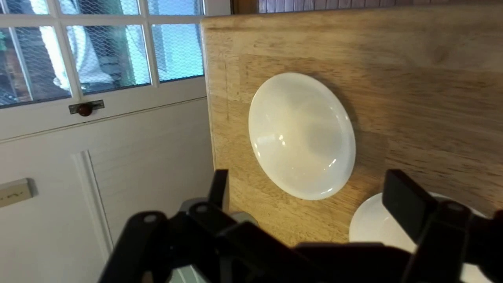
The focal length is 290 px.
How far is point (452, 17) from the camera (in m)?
0.203
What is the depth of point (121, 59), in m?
1.262
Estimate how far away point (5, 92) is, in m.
1.036
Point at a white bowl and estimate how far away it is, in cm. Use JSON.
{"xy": [299, 123], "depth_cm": 31.9}
